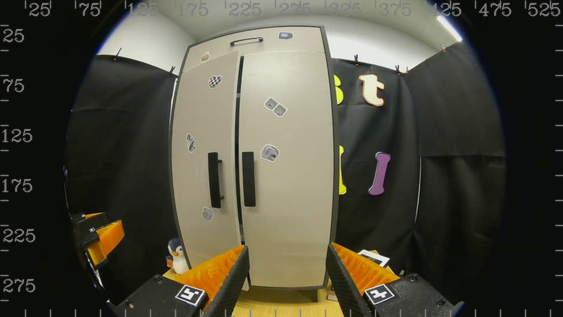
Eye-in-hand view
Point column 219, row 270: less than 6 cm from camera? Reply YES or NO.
NO
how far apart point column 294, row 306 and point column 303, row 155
Approximately 60.4 cm
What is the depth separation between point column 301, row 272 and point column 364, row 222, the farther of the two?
Approximately 55.0 cm
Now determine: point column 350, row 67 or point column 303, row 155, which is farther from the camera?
Point column 350, row 67
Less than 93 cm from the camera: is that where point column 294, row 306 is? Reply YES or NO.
YES
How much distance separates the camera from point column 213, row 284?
Approximately 7.3 cm
